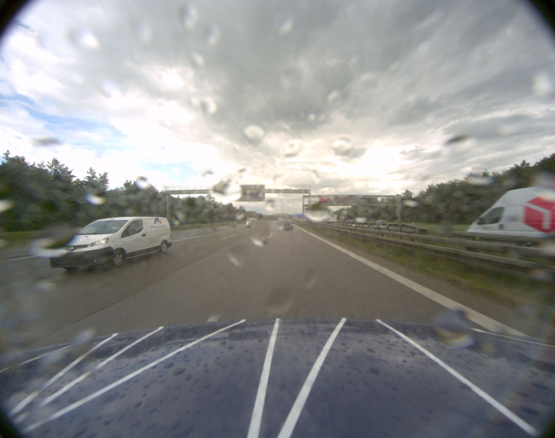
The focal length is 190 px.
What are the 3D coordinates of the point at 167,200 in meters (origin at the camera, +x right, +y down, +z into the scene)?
(-28.01, -5.27, 49.27)

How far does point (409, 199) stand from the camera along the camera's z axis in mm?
75372

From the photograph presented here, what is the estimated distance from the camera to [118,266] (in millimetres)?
6719

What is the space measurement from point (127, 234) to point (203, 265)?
299 centimetres

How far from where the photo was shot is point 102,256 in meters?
6.28

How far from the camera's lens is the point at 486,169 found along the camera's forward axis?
48793 mm

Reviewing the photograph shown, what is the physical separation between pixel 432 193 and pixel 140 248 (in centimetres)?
7607

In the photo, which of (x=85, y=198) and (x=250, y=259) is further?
(x=85, y=198)

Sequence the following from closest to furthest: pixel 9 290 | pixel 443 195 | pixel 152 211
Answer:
pixel 9 290, pixel 152 211, pixel 443 195

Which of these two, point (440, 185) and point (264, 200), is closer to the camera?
point (264, 200)

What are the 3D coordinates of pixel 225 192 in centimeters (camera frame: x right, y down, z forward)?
(-1103, -599, 4033)

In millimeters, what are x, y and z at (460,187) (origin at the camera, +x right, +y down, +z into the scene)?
(48348, -9006, 51825)

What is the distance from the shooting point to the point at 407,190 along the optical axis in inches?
3042

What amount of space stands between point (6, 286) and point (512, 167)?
65282 millimetres

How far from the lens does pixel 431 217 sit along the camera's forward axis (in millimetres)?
68402

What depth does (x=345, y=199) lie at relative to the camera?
178 ft

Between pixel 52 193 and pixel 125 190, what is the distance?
777 inches

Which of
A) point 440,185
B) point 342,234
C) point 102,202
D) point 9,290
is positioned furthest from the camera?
point 440,185

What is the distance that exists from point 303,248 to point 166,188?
40692mm

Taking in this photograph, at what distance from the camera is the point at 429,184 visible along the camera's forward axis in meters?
76.0

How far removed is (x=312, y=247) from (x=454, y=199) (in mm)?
66026

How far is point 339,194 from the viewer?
54664 millimetres

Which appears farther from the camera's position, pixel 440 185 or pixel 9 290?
pixel 440 185
